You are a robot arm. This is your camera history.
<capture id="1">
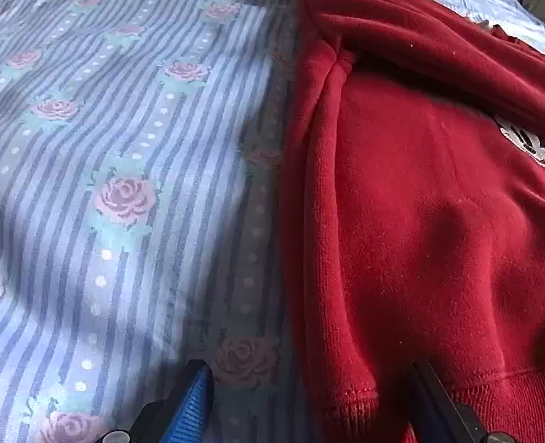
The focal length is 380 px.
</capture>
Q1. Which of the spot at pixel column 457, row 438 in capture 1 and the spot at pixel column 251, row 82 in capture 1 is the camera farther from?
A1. spot at pixel column 251, row 82 in capture 1

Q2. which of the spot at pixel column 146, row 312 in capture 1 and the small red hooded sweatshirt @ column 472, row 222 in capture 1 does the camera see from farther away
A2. small red hooded sweatshirt @ column 472, row 222 in capture 1

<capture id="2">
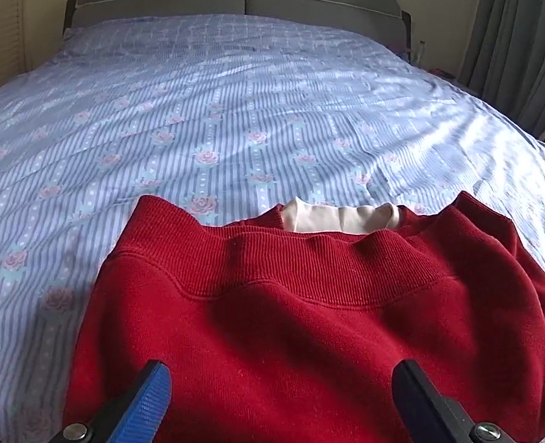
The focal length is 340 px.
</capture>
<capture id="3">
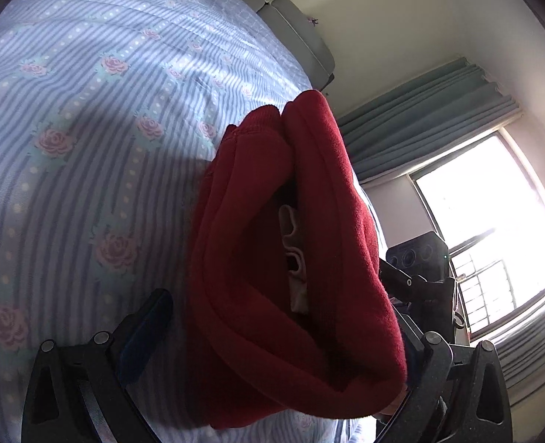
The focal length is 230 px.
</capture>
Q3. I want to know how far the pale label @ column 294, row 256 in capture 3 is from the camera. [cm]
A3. 9.1

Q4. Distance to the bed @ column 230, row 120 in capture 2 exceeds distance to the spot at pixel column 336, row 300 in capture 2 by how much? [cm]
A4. 23.6

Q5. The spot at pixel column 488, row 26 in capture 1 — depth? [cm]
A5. 32.7

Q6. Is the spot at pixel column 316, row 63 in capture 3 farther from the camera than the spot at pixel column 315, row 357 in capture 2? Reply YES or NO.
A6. YES

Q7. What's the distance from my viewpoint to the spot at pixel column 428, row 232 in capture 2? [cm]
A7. 24.3

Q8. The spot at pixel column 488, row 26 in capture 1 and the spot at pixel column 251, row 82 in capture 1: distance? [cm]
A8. 31.6

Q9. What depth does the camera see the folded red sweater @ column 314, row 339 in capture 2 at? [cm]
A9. 14.3

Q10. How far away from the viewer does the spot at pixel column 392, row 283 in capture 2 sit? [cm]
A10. 19.7

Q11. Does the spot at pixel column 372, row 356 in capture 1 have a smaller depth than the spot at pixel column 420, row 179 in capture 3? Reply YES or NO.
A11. YES

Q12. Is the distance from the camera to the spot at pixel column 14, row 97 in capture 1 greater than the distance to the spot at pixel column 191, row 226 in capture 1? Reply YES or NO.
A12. YES

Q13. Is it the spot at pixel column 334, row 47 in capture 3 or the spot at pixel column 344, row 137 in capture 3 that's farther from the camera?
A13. spot at pixel column 344, row 137 in capture 3

